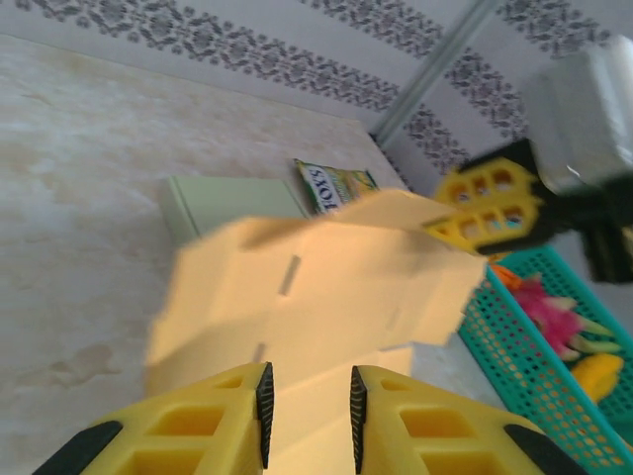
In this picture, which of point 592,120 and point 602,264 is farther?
point 602,264

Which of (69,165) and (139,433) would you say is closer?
(139,433)

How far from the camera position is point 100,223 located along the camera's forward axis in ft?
1.184

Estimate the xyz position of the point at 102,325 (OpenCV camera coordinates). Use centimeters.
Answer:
(-16.3, 6.6, 30.4)

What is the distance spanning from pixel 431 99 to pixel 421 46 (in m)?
0.109

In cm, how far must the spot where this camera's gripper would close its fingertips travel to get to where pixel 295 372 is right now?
12.3

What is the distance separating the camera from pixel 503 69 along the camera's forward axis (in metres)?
0.695

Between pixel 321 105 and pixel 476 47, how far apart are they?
0.312 meters

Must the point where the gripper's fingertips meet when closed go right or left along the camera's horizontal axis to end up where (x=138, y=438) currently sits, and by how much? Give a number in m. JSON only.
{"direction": "left", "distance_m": 0.027}

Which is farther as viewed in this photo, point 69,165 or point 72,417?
point 69,165

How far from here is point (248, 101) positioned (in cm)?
65.5

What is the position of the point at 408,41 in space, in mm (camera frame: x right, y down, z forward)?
(187, -377, 729)

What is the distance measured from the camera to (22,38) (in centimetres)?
46.3

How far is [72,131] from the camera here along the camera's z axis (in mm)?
414

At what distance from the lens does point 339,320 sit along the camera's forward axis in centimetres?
22.1

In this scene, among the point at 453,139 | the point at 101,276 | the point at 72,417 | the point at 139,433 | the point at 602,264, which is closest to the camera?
the point at 139,433

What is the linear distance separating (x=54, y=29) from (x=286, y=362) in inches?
20.34

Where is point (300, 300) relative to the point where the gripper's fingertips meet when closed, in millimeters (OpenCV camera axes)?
(-5, -6, 89)

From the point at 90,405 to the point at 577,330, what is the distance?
57.0 centimetres

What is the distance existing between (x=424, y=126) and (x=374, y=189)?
29.9 centimetres

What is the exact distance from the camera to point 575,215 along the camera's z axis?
16.8 cm

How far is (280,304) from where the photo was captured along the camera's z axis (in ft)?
0.566

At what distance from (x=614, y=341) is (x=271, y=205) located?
1.767 feet

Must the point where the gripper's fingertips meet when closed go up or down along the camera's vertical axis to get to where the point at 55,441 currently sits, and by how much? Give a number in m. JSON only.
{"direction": "down", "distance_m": 0.093}

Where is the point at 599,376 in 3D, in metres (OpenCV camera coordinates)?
(0.379, 0.177, 0.503)

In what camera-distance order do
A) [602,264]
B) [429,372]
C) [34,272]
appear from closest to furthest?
[602,264], [34,272], [429,372]

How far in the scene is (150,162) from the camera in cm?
44.4
